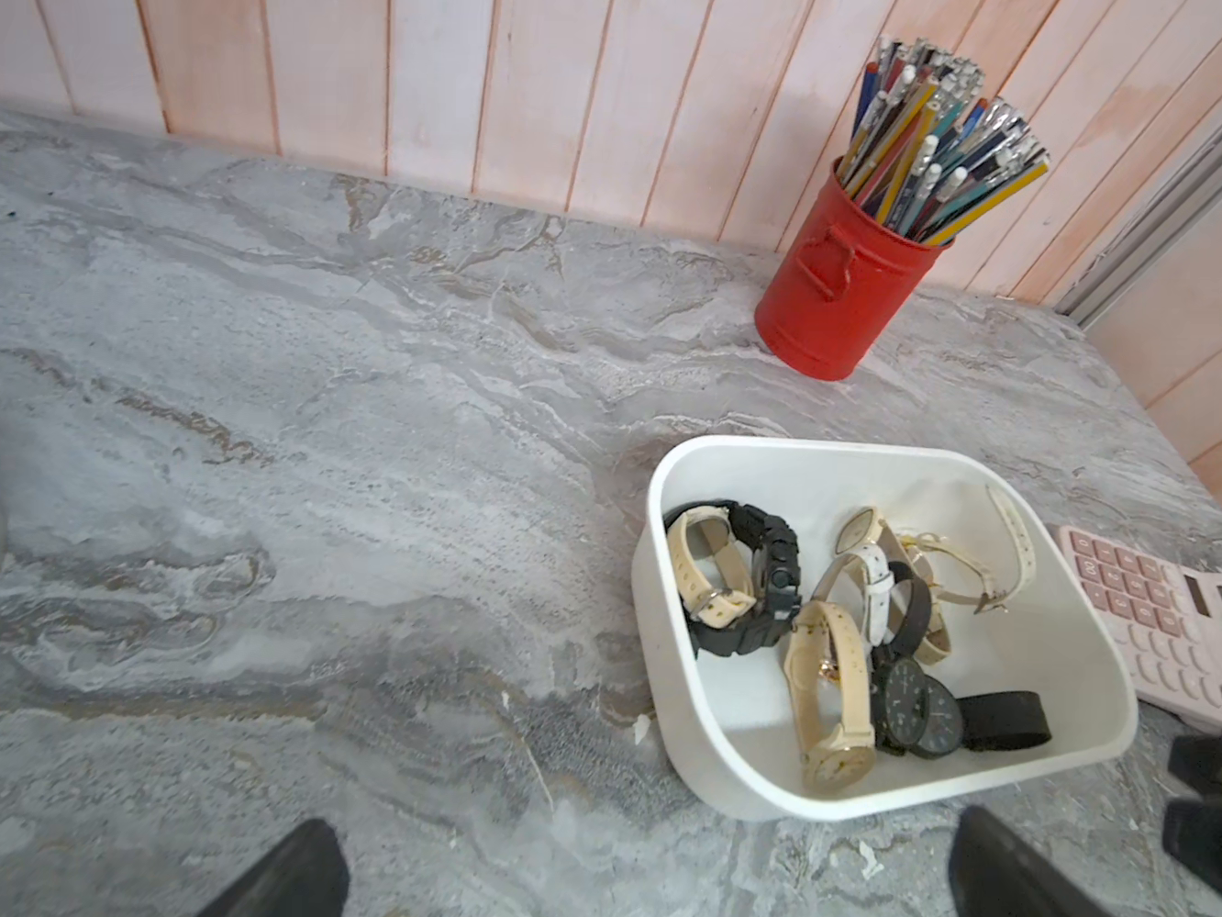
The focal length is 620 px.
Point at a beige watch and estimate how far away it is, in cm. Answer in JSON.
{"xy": [836, 754], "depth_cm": 26.7}
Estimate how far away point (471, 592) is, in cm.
28.5
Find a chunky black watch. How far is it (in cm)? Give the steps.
Pixel: (738, 617)
Endpoints: (724, 501), (753, 649)
Size in the image = sqrt((753 - 724)^2 + (649 - 501)^2) = 151 px
Actual size ≈ 7.1 cm
Depth = focal length * actual size / size in the image = 620 * 7.1 / 151 = 29.2 cm
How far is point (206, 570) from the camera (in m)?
0.253
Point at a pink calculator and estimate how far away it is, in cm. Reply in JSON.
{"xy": [1196, 628], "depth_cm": 41.0}
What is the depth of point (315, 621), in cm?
25.5
